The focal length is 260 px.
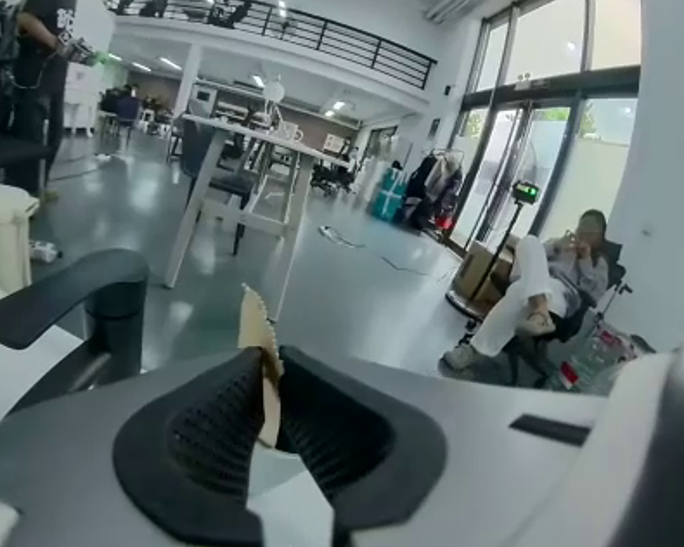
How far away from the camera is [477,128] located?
400.6 cm

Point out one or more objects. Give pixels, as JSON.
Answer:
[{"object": "toothbrush", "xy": [257, 331]}, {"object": "seated person", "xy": [554, 281]}]

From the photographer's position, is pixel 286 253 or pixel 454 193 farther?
pixel 454 193

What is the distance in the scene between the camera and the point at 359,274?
2.038 m

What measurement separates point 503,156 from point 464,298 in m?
2.423

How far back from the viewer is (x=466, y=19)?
3696mm

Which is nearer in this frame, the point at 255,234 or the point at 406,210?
the point at 255,234

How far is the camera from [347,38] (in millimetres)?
4176

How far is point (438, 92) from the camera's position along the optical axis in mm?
4532

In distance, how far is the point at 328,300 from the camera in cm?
152.7

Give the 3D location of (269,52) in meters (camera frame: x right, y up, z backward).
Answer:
(-1.180, 4.301, -3.858)

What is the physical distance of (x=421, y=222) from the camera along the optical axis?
4473 mm

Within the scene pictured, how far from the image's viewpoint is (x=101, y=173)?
159.8 centimetres

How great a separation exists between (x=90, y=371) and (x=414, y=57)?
665.7 centimetres

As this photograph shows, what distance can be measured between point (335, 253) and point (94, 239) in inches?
68.51

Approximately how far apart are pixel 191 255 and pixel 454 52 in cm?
590.1

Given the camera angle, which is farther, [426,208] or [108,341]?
[426,208]

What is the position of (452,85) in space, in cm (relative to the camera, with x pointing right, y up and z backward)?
(226.0, 328.2, -413.1)
